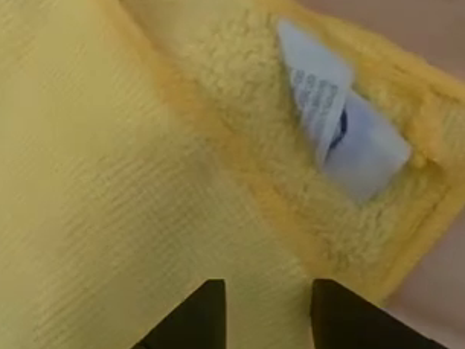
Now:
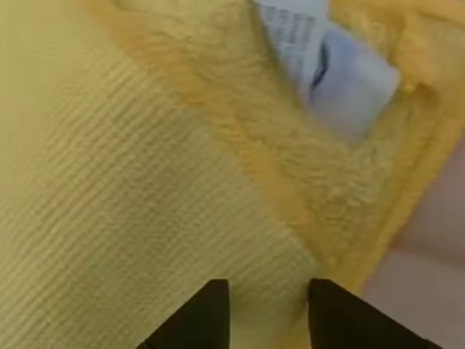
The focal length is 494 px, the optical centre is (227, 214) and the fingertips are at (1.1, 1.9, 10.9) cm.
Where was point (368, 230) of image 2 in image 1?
[367, 285]
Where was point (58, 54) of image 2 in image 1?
[100, 86]
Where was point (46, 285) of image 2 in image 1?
[59, 298]
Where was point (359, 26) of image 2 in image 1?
[378, 98]
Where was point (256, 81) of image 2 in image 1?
[277, 136]
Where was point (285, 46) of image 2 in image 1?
[309, 108]
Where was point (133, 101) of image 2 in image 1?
[160, 139]
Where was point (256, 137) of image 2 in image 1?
[271, 188]
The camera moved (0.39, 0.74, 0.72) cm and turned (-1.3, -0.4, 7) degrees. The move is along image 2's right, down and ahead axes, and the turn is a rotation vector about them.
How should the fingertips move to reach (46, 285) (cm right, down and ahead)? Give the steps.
Same point in image 1: (59, 298)
Lens distortion: small
Corrected for the turn = (59, 298) rotated by (1.3, 0.4, -7) degrees = (74, 306)
Shift in x = 74 − 46 = 28 px
Pixels from centre = 74 − 227 = -153 px
Depth = (focal length × move right − pixels from centre × move ahead) / shift = (494 × 0.39 − (-153) × 0.72) / 28 = (192.66 − (-110.16)) / 28 = 302.82 / 28 = 10.8 cm
Right of the camera = (x − centre x) × depth / focal length = (46 − 227) × 10.8 / 494 = -4.0 cm
Down from the camera = (y − centre y) × depth / focal length = (285 − 214) × 10.8 / 494 = 1.6 cm
From the fingertips = (right, down, depth) − fingertips = (-4.0, 1.6, 10.8) − (1.1, 1.9, 10.9) = (-5.1, -0.3, -0.1) cm
Between the fingers? no
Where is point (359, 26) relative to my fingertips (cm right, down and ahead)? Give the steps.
Same point in image 1: (378, 98)
Lens distortion: small
Corrected for the turn = (378, 98) rotated by (1.3, 0.4, -7) degrees = (367, 68)
Shift in y = 68 − 26 = 42 px
Pixels from centre = 68 − 214 = -146 px
Depth = (focal length × move down − pixels from centre × move ahead) / shift = (494 × 0.74 − (-146) × 0.72) / 42 = (365.56 − (-105.12)) / 42 = 470.68 / 42 = 11.2 cm
Right of the camera = (x − centre x) × depth / focal length = (359 − 227) × 11.2 / 494 = 3.0 cm
Down from the camera = (y − centre y) × depth / focal length = (26 − 214) × 11.2 / 494 = -4.3 cm
From the fingertips = (right, down, depth) − fingertips = (3.0, -4.3, 11.2) − (1.1, 1.9, 10.9) = (1.9, -6.2, 0.3) cm
Between the fingers? no
